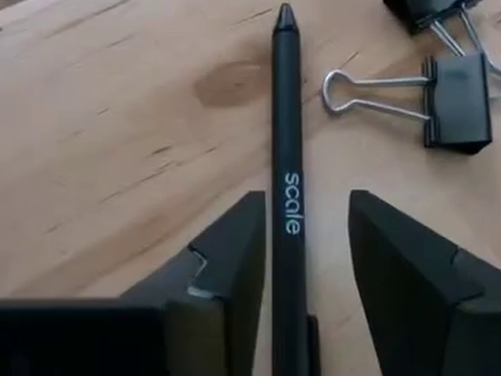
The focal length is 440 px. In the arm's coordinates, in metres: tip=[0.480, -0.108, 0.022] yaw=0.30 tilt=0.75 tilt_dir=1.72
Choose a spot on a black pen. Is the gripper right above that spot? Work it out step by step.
Black pen: pixel (287, 154)
Going straight down, the gripper lands at: (297, 232)
Gap right in the picture ≈ -0.002 m
Gap up in the picture ≈ 0.024 m
Picture right, in the arm's axes = (cos(yaw), sin(yaw)) = (cos(0.30), sin(0.30)) = (0.955, 0.296)
Picture up, in the arm's axes = (-sin(yaw), cos(yaw)) = (-0.296, 0.955)
Move = gap right * picture right + gap up * picture up = -0.002 * (0.955, 0.296) + 0.024 * (-0.296, 0.955) = (-0.009, 0.022) m
Goal = tip + move = (0.480, -0.108) + (-0.009, 0.022) = (0.471, -0.086) m
Distance to move = sqrt((-0.009)^2 + 0.022^2) = 0.024 m
Lined up (within 0.02 m)? 0.024 >= 0.02, so no
